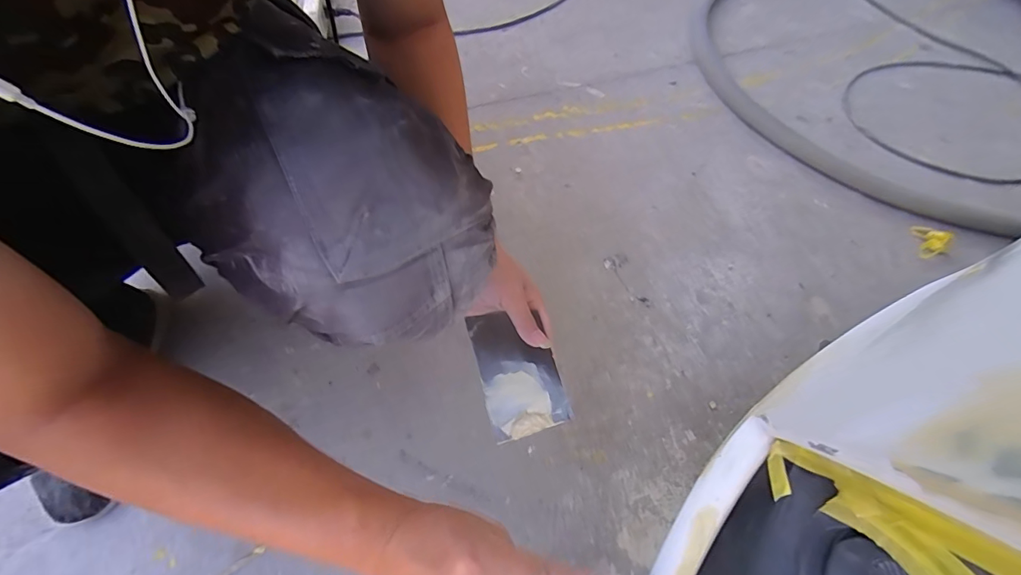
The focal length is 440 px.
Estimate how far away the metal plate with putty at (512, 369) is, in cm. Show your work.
Endpoints: (495, 311), (537, 432)
Physical span ≈ 12.0 cm
Span in the image = √((537 - 495)² + (432 - 311)²) = 128 px
Distance from the camera = focal length × physical span / span in the image = 440 × 12.0 / 128 = 41.2 cm
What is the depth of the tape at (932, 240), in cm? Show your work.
Endpoints: (912, 234), (953, 234)
Physical span ≈ 6.2 cm
Span in the image = 953 - 912 = 41 px
Distance from the camera = focal length × physical span / span in the image = 440 × 6.2 / 41 = 66.5 cm
